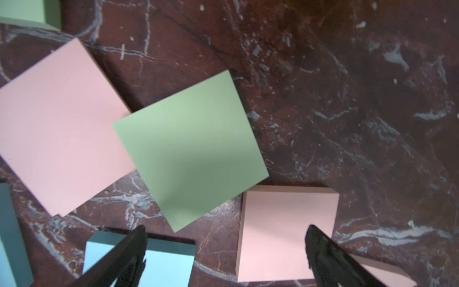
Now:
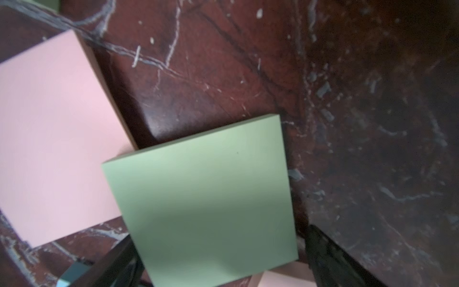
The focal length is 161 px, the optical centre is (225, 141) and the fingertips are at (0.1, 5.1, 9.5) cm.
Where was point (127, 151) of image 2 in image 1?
[128, 114]
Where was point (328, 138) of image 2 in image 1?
[268, 83]
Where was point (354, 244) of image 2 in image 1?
[310, 161]
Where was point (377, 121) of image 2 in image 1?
[298, 65]
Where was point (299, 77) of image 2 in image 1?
[238, 44]
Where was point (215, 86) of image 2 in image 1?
[183, 62]
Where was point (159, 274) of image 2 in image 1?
[172, 212]
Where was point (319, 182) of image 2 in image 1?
[271, 117]
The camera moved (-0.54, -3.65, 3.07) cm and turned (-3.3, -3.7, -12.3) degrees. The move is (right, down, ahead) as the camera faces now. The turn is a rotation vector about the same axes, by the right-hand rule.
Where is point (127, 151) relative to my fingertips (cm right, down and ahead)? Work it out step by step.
In image 1: (128, 114)
Lens distortion: small
Corrected for the turn = (128, 114) rotated by (3.3, 3.7, 12.3) degrees = (149, 87)
Shift in y = 87 - 151 = -64 px
Pixels from centre = 87 - 141 = -54 px
Depth = (focal length × move down - pixels from centre × move ahead) / shift = (161 × (-3.65) - (-54) × 3.07) / (-64) = (-587.65 - (-165.78)) / (-64) = -421.87 / (-64) = 6.6 cm
Right of the camera = (x - centre x) × depth / focal length = (127 - 225) × 6.6 / 161 = -4.0 cm
Down from the camera = (y - centre y) × depth / focal length = (151 - 141) × 6.6 / 161 = 0.4 cm
From the fingertips = (right, down, depth) - fingertips = (-4.0, 0.4, 6.6) - (0.1, 5.1, 9.5) = (-4.1, -4.7, -2.9) cm
If I closed now, would that point be between the fingertips? no
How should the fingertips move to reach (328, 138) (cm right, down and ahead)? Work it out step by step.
In image 1: (268, 83)
Lens distortion: small, but non-square pixels can throw off triangulation
Depth by eye ≈ 8.4 cm
Right of the camera = (x - centre x) × depth / focal length = (328 - 225) × 8.4 / 161 = 5.4 cm
Down from the camera = (y - centre y) × depth / focal length = (138 - 141) × 8.4 / 161 = -0.2 cm
From the fingertips = (right, down, depth) - fingertips = (5.4, -0.2, 8.4) - (0.1, 5.1, 9.5) = (5.3, -5.3, -1.1) cm
If I closed now, would that point be between the fingertips? no
